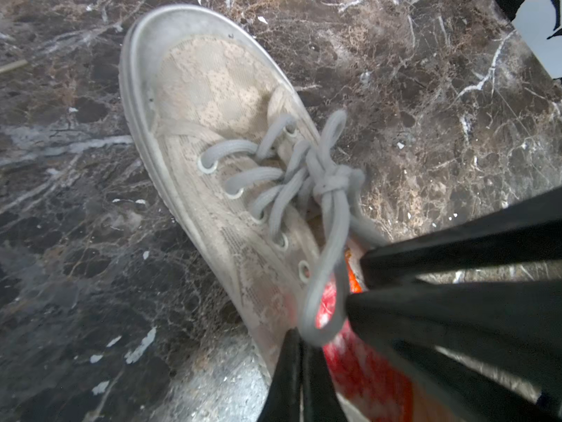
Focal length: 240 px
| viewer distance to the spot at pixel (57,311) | 12.7 cm |
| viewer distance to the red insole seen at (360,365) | 12.1 cm |
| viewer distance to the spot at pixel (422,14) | 26.2 cm |
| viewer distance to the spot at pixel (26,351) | 12.1 cm |
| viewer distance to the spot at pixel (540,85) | 30.0 cm |
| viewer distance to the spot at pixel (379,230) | 18.5 cm |
